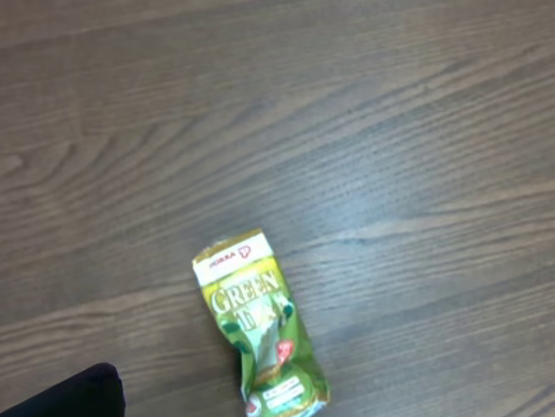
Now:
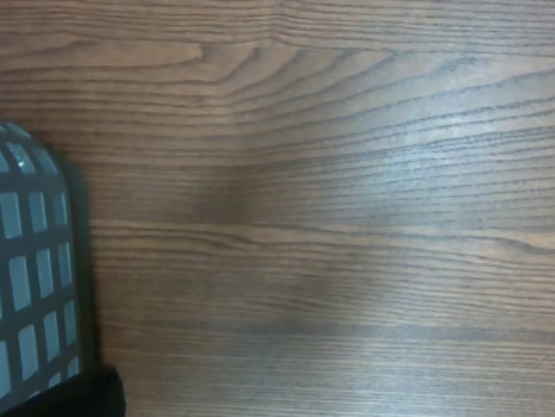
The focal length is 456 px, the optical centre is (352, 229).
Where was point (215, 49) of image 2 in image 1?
[34, 155]
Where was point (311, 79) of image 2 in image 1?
[127, 156]
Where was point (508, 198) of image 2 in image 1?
[329, 204]
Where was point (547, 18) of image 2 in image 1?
[310, 60]
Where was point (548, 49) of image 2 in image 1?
[320, 82]
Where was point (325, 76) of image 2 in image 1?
[139, 151]
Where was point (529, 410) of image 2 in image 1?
[420, 391]
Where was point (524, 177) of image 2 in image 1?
[337, 183]
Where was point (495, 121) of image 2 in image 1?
[296, 146]
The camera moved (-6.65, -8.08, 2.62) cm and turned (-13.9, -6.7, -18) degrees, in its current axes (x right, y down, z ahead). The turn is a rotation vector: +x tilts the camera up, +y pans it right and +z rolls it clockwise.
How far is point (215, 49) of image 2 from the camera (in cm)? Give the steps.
Same point in image 1: (34, 155)
Lens distortion: small
With the camera's turn undone = (34, 155) rotated by (13.9, 6.7, 18) degrees = (137, -47)
Disparity in y = -47 - 49 = -96 px
Pixels from centre = -47 - 229 = -276 px
Depth = (focal length · move down - pixels from centre · move ahead) / disparity = (456 · (-8.08) - (-276) · 2.62) / (-96) = (-3684.48 - (-723.12)) / (-96) = -2961.36 / (-96) = 30.8 cm
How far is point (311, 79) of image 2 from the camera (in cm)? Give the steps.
Same point in image 1: (127, 156)
Lens distortion: small
With the camera's turn undone = (127, 156) rotated by (13.9, 6.7, 18) degrees = (225, -19)
Disparity in y = -19 - 79 = -98 px
Pixels from centre = -19 - 229 = -248 px
Depth = (focal length · move down - pixels from centre · move ahead) / disparity = (456 · (-8.08) - (-248) · 2.62) / (-98) = (-3684.48 - (-649.76)) / (-98) = -3034.72 / (-98) = 31.0 cm
